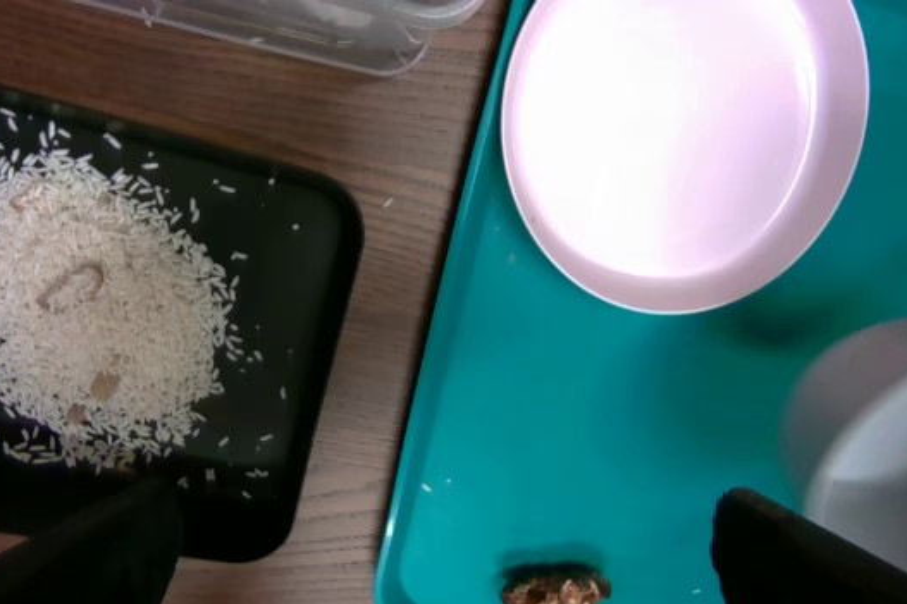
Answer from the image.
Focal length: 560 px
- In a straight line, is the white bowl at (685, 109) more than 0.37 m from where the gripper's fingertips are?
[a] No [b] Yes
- a
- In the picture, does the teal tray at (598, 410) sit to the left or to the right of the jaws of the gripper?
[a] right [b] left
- a
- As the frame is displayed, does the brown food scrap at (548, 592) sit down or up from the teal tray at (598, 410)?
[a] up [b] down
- b
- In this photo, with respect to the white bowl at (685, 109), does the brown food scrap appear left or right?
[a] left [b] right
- a
